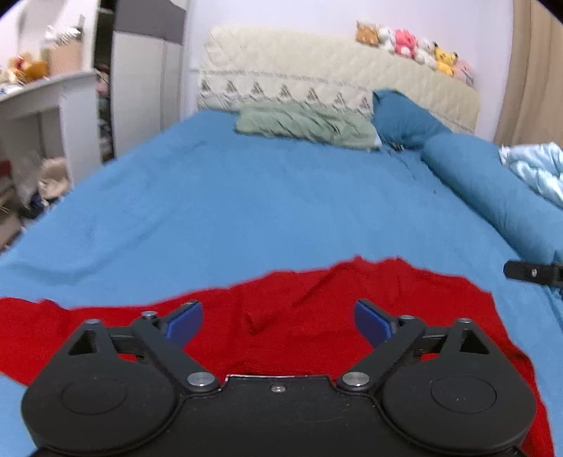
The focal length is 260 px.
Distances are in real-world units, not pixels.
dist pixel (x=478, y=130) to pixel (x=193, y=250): 190.1 centimetres
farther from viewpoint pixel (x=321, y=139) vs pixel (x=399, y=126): pixel (x=399, y=126)
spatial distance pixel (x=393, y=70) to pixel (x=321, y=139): 76.2 centimetres
